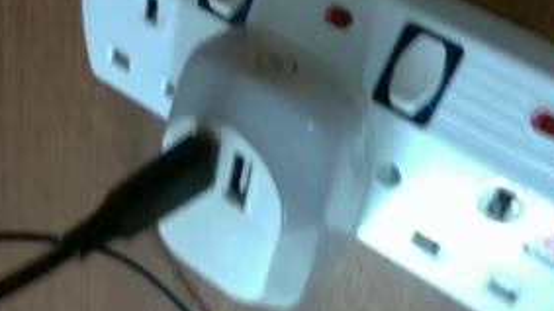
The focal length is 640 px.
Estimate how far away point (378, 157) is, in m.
0.158
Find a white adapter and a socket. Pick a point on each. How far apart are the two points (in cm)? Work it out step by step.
White adapter: at (259, 177), depth ~ 13.9 cm
Socket: at (459, 169), depth ~ 14.9 cm
Gap in the image plane ~ 4.6 cm
Depth gap = 14.9 - 13.9 = 1.0 cm
Distance = sqrt(gap in the image plane**2 + depth gap**2) = sqrt(4.6**2 + 1.0**2) = 4.7 cm
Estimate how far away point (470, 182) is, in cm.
14.9
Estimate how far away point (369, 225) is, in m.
0.173
